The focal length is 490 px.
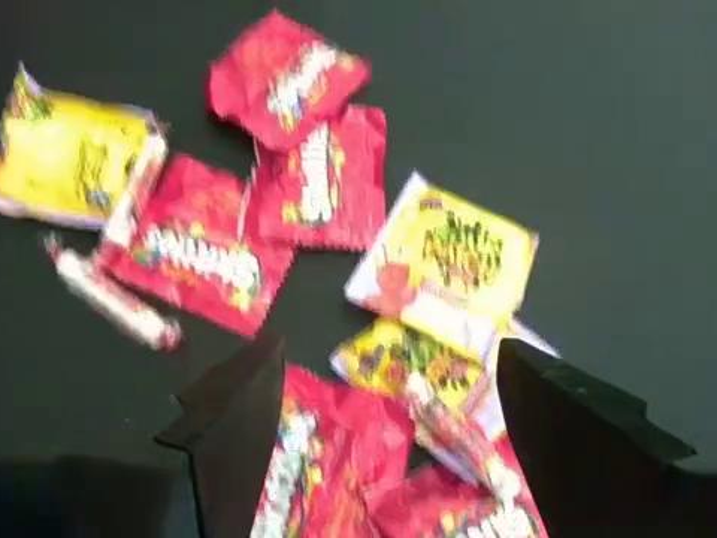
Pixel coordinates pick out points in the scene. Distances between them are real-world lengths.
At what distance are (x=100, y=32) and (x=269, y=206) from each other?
0.155m

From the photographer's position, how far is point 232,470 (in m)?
0.071

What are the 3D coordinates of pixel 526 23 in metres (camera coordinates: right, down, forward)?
(0.103, -0.151, 0.299)

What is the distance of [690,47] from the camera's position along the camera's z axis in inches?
11.80

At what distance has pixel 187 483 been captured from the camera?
5.7 centimetres

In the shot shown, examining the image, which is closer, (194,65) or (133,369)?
(133,369)

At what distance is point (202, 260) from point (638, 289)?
8.61 inches

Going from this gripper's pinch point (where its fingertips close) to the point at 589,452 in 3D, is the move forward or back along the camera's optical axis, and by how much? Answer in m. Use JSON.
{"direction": "back", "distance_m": 0.038}

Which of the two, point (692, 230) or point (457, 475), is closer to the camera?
point (457, 475)

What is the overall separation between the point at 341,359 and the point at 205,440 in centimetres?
16.3

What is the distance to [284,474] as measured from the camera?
0.670 feet

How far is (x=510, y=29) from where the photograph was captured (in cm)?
29.6

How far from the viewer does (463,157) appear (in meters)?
0.266

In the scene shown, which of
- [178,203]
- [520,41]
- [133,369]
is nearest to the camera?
[133,369]

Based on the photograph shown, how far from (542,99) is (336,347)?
18.6 cm

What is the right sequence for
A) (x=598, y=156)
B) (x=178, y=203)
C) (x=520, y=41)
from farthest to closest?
(x=520, y=41) > (x=598, y=156) > (x=178, y=203)

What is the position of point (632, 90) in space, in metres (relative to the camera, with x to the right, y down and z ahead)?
(0.162, -0.106, 0.287)

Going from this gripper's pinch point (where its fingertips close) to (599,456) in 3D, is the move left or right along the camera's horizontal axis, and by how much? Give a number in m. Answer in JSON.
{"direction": "right", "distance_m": 0.025}

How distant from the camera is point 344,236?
240 millimetres

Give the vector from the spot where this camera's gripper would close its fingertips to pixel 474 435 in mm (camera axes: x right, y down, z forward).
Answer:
(40, 52, 99)

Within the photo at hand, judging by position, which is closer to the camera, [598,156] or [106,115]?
[106,115]

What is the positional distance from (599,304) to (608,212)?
0.052 m

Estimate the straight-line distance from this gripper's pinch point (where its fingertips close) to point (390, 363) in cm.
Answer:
11.5

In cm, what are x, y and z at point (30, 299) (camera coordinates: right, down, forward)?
(-15.7, 1.5, 22.8)

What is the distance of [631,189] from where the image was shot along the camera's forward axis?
0.871 ft

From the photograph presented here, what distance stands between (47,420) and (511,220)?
24.2 centimetres

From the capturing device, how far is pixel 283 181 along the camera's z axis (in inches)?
9.64
